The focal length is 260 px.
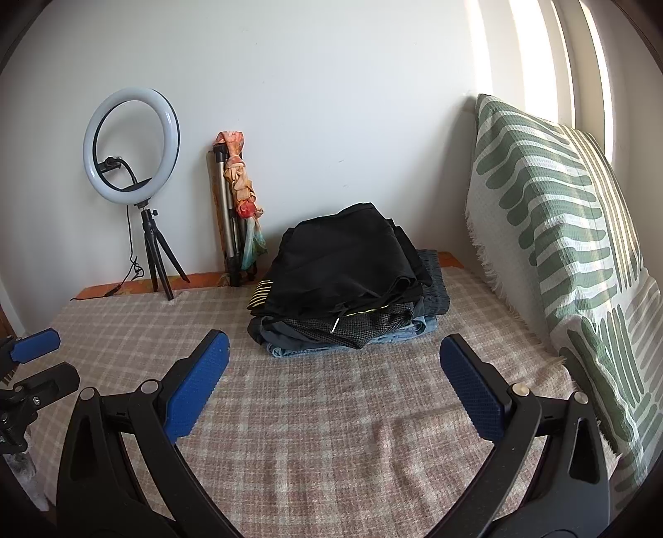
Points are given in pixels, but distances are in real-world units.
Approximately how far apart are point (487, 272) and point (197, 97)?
0.71 meters

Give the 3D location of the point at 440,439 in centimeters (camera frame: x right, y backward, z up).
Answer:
(11.8, -21.5, -19.5)

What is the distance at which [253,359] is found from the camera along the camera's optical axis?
0.35m

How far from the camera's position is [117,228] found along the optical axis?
51.2cm

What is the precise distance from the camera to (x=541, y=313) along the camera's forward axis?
335mm

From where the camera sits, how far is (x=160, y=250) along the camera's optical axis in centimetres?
55.2

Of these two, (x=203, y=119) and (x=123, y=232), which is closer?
(x=203, y=119)

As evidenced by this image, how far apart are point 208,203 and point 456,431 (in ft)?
2.01

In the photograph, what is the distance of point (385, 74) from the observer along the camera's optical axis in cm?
42.9

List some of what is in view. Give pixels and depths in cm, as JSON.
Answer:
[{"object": "white pillow", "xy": [551, 232], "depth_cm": 32.2}]

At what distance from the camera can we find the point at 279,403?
277 millimetres

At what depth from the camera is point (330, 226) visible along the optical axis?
45.3 cm

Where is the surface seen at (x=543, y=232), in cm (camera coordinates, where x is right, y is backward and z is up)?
(36.9, -33.8, 5.1)

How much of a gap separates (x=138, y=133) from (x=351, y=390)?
0.68 m

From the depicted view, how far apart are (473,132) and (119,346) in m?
0.90

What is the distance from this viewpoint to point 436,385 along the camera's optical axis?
283 mm

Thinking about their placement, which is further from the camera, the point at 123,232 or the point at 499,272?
the point at 123,232

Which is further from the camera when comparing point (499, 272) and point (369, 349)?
point (499, 272)
